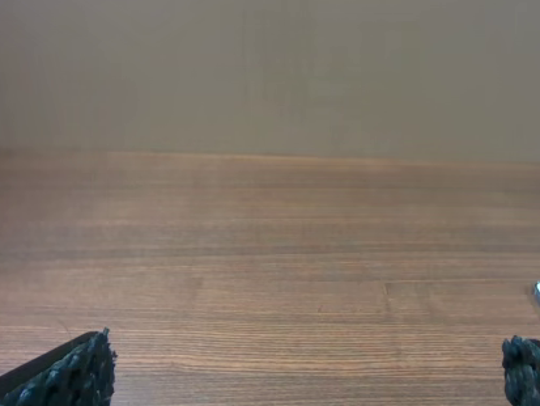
> More than 10 in between the camera and the spot at (426, 111)?
1: No 2: Yes
2
> depth of the spot at (270, 12)
1: 21.4 in 2: 41.7 in
1
> From this vantage point, how far off is the spot at (38, 104)?
1: 111.5 in 2: 52.7 in 3: 24.9 in
3
> I need to know which is nearer the camera, the spot at (314, 91) or the spot at (174, 248).
1: the spot at (314, 91) 2: the spot at (174, 248)
2
